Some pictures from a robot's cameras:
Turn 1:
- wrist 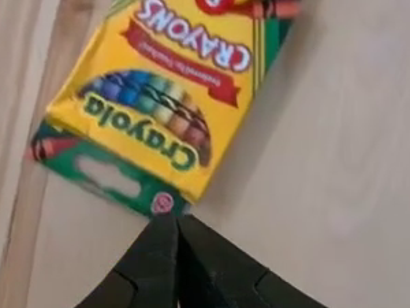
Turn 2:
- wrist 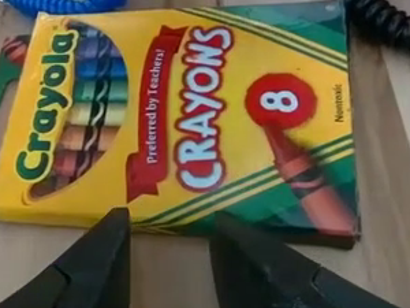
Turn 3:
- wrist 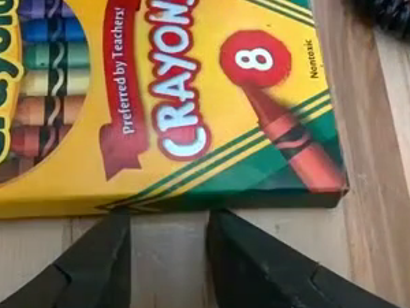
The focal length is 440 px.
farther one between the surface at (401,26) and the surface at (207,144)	surface at (401,26)
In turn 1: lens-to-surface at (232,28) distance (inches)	7.5
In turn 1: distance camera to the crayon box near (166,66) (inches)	7.2
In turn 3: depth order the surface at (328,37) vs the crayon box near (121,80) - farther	surface at (328,37)
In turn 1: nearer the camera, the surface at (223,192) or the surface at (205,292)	surface at (205,292)
